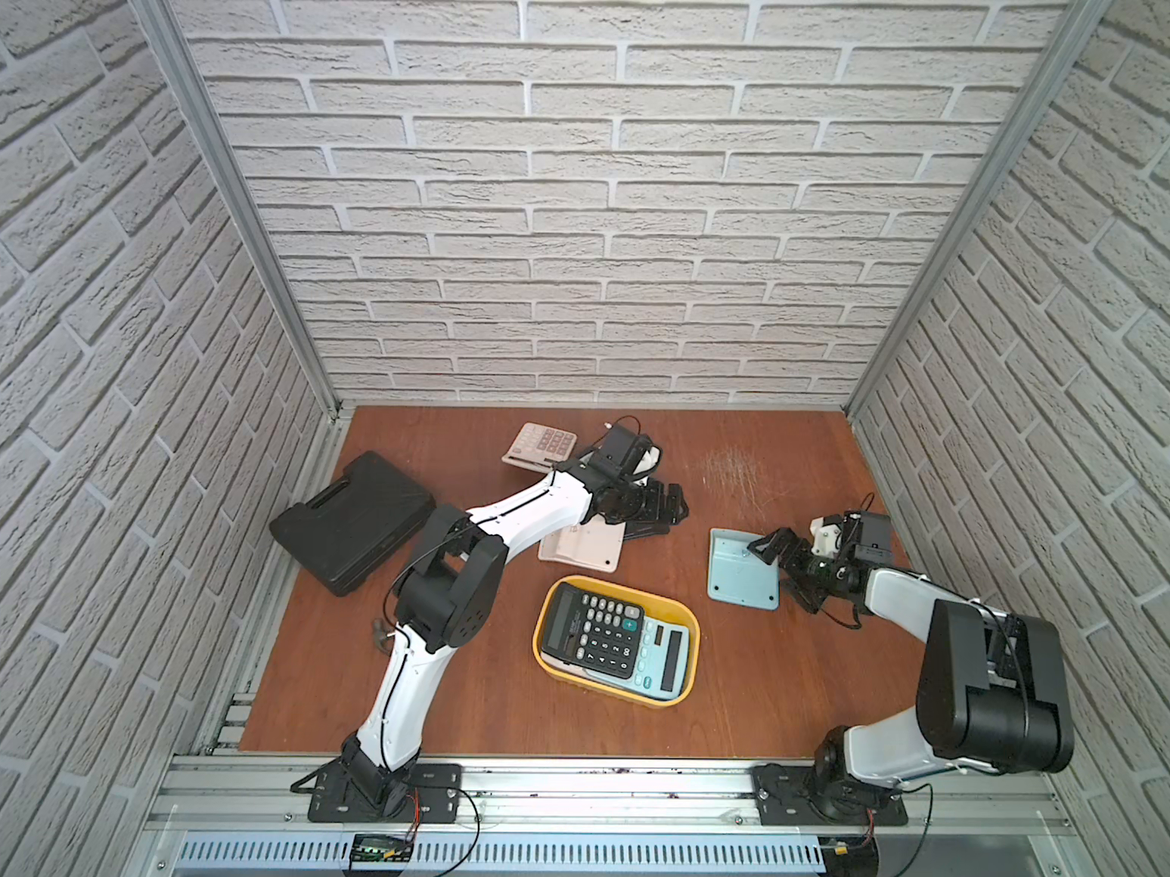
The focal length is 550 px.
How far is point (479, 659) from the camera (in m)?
0.877
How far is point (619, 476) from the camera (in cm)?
77.1
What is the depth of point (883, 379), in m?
1.166
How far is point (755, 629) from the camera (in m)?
0.913
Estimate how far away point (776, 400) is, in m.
1.266
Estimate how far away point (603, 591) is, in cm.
89.3
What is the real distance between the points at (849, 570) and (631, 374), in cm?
63.6
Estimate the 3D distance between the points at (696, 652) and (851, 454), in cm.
61.6
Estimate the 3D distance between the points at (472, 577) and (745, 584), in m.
0.581
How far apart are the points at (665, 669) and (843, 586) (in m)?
0.290
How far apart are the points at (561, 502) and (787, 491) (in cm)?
62.2
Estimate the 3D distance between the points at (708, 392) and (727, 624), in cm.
54.2
